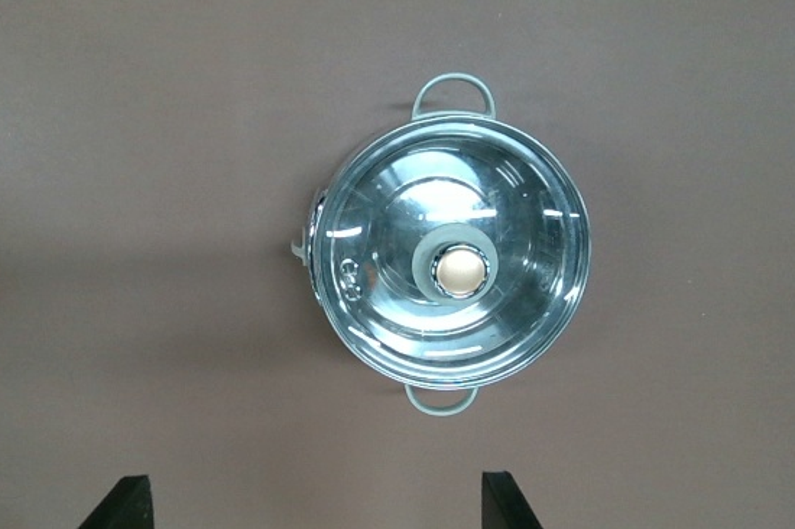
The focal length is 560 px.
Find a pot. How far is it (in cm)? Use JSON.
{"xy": [453, 269], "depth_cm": 43.8}
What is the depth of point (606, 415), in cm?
65.5
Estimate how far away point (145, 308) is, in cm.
63.8
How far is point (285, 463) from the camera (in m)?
0.675
